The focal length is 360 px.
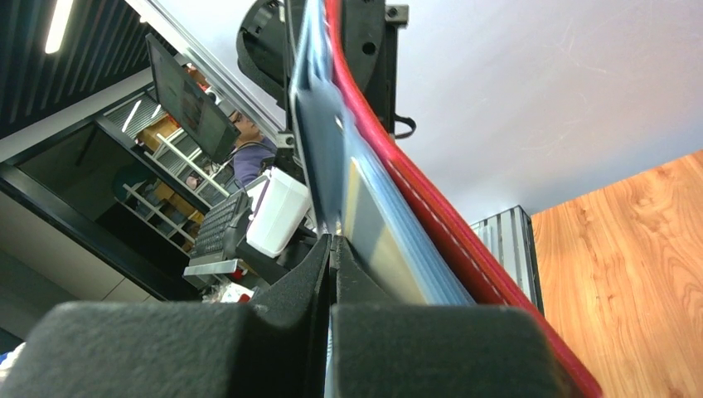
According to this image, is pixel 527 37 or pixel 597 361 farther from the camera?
pixel 527 37

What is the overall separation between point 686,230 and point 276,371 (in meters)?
0.605

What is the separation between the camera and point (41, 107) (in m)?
3.400

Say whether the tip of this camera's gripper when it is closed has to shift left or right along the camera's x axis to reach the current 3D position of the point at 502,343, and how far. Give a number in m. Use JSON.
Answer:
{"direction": "right", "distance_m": 0.020}

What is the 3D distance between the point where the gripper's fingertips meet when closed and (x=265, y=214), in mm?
328

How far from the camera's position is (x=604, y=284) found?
0.483 m

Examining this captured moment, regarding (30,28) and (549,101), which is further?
(30,28)

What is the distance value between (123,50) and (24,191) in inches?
67.42

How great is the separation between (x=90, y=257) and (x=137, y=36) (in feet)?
7.775

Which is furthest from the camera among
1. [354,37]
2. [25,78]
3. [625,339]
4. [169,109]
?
[25,78]

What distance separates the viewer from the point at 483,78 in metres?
0.587

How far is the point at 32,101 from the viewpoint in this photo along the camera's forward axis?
10.604 ft

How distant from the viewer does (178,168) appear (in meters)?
4.156

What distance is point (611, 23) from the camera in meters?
0.493

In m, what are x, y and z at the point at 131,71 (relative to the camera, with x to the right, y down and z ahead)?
(-2.559, -1.477, 4.172)

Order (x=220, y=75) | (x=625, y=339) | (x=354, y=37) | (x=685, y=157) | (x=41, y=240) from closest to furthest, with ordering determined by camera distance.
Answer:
1. (x=354, y=37)
2. (x=625, y=339)
3. (x=685, y=157)
4. (x=220, y=75)
5. (x=41, y=240)

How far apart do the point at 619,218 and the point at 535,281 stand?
156mm

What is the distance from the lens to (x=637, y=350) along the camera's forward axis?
403 mm

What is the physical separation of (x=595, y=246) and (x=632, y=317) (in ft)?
0.420

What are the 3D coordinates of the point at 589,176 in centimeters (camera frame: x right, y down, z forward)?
(43.0, -3.7, 63.2)

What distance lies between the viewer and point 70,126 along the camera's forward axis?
3694 mm

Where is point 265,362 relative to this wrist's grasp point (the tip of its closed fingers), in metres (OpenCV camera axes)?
(-0.004, 0.001, -0.105)

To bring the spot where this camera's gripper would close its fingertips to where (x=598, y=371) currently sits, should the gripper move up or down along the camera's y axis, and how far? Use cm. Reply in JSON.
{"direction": "down", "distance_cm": 18.7}

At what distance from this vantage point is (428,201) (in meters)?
0.100

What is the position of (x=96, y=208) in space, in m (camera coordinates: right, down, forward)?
(-2.783, 0.129, 3.909)

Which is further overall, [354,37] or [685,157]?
[685,157]

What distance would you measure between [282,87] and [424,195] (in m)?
0.242
